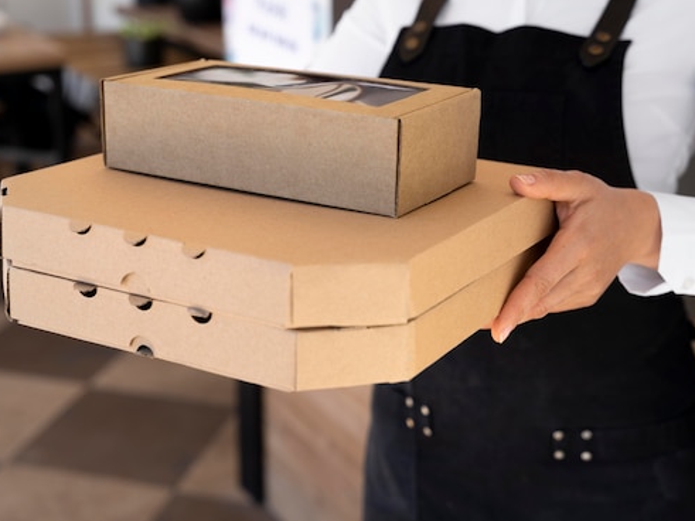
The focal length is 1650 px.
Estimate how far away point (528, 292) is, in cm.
136.7
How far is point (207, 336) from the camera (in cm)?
127.6
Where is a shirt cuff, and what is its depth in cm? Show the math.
Location: (691, 247)
Edges: (690, 197), (694, 295)
Size in the image = √((694 - 690)² + (295 - 197)²) = 98 px
Real size ≈ 8.7 cm
Depth = focal length · real size / size in the image = 1650 · 8.7 / 98 = 146.5 cm
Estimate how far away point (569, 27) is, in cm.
169.6
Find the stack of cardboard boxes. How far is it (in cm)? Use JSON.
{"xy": [271, 227], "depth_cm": 129.2}
